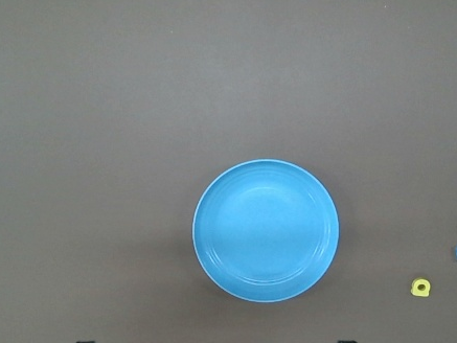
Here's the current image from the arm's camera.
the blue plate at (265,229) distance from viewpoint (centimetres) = 56.7
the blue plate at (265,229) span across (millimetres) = 197
